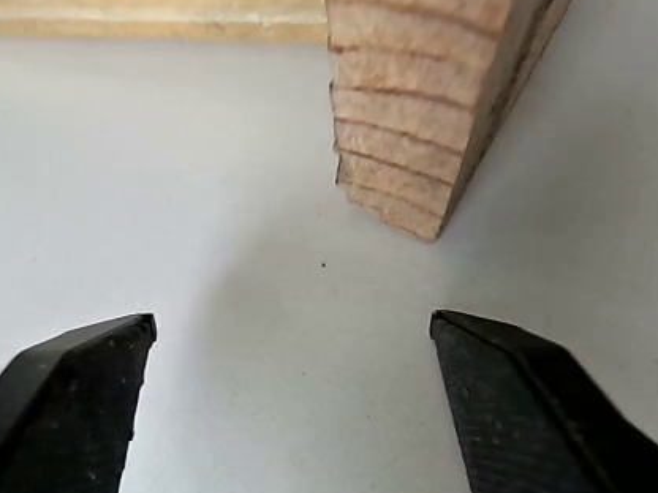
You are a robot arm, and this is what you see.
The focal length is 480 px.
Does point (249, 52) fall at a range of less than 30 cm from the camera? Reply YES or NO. YES
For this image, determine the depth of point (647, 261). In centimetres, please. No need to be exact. roughly 10 cm
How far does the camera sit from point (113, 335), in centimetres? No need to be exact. roughly 8 cm
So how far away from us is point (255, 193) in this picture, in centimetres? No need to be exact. roughly 13 cm
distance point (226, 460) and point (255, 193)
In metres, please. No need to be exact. roughly 0.07 m
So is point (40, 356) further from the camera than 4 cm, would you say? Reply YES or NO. YES
